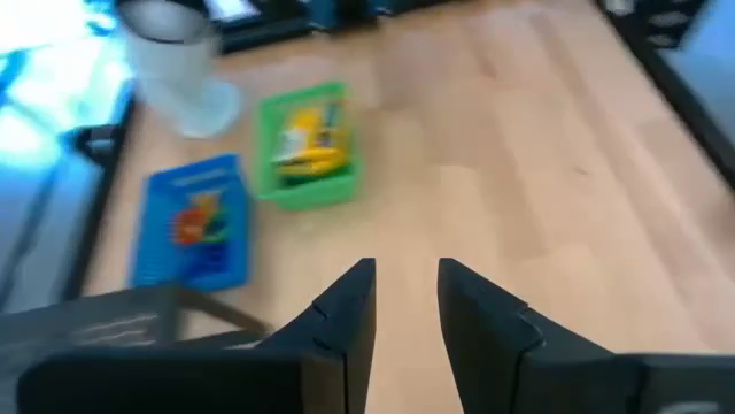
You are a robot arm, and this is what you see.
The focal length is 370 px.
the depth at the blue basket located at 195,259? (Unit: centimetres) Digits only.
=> 41.5
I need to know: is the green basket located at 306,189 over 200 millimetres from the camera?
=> yes
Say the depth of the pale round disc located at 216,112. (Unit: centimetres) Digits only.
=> 53.9
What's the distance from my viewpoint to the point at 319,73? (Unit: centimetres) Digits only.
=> 56.4
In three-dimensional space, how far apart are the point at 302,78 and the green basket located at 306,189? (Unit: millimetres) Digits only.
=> 250
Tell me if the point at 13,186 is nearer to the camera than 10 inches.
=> no
